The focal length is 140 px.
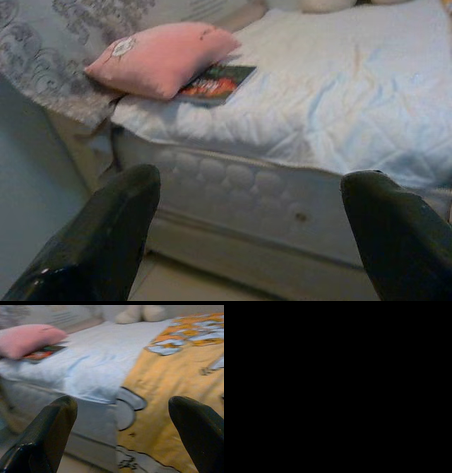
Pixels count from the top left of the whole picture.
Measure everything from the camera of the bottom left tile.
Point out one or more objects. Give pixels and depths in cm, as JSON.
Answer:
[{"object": "book", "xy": [43, 352], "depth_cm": 79.9}, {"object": "white bed sheet", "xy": [94, 364], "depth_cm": 61.3}]

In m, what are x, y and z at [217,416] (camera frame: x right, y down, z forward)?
(0.052, 0.014, 0.069)

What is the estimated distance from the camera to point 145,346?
2.318ft

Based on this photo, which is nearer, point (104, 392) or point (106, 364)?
point (104, 392)

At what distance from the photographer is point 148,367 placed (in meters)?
0.50

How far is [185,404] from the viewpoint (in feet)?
0.27

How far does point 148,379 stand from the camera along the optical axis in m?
0.46

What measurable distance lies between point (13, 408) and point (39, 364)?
42.7 centimetres

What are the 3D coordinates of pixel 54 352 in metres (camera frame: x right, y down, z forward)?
(-0.312, -0.186, 0.778)

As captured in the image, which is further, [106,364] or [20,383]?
[20,383]

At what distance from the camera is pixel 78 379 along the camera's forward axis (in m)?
0.56

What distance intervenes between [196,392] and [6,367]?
0.88 metres

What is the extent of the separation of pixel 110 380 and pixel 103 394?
0.189 feet

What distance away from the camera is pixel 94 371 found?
568mm

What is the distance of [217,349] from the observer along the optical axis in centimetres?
53.4

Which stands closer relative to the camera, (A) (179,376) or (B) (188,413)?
(B) (188,413)

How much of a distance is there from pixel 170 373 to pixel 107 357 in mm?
304

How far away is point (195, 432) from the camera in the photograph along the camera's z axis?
75mm
